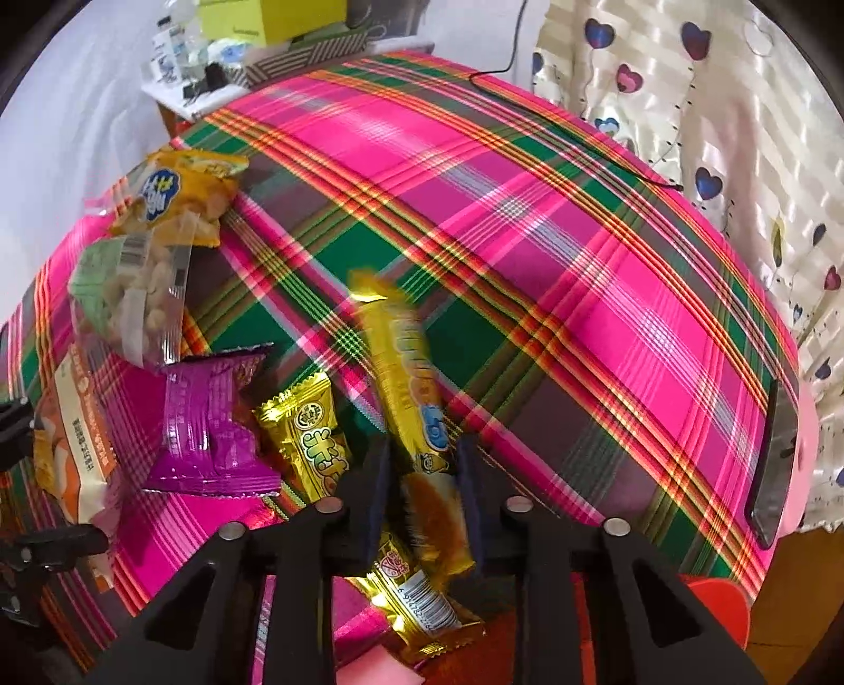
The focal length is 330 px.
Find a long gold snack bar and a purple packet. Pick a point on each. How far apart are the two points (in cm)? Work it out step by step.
Long gold snack bar: pixel (405, 377), depth ≈ 12.7 cm
Purple packet: pixel (209, 450), depth ≈ 10.3 cm
Difference in the image plane ≈ 8.1 cm
Depth difference = 12.7 − 10.3 = 2.4 cm
Straight-line distance = √(difference in the image plane² + depth difference²) = √(8.1² + 2.4²) = 8.4 cm
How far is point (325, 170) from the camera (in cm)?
20.1
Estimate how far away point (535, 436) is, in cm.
14.6
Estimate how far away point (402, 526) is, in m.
0.106
